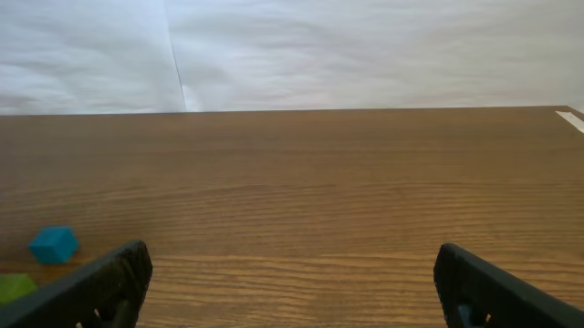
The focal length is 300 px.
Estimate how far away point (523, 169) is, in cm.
42.3
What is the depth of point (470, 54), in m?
0.556
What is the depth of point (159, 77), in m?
0.597
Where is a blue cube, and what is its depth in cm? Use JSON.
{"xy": [54, 245], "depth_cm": 30.0}
